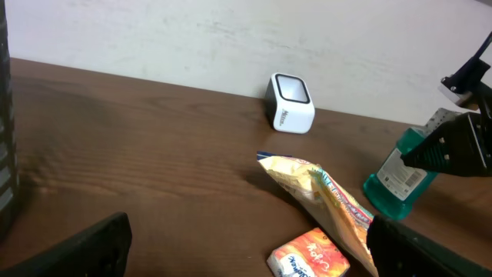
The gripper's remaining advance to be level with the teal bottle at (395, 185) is 22.1 centimetres.
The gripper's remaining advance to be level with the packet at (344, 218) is 13.5 centimetres.
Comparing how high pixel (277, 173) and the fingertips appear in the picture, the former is higher.
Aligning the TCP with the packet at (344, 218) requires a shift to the right.
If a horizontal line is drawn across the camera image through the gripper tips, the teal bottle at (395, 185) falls above it.
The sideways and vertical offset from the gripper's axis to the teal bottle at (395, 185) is 21.3 centimetres to the right and 14.6 centimetres down.
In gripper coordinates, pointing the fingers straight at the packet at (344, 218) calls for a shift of 10.6 centimetres to the right and 12.6 centimetres down.
